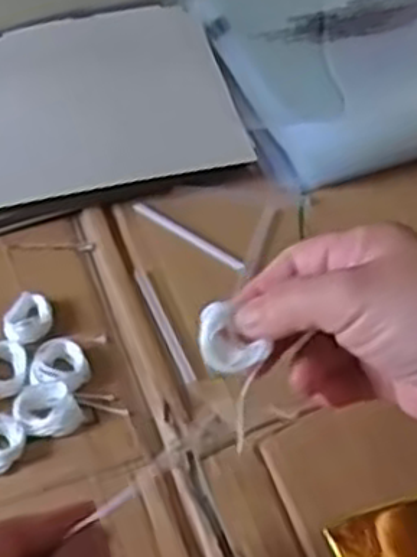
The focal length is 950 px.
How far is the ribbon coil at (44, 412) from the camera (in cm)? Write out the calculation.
Edges: (11, 412), (83, 412)
Physical span ≈ 3.4 cm
Apparent span = 83 - 11 = 72 px
Distance from the camera = focal length · physical span / apparent span = 950 · 3.4 / 72 = 44.9 cm
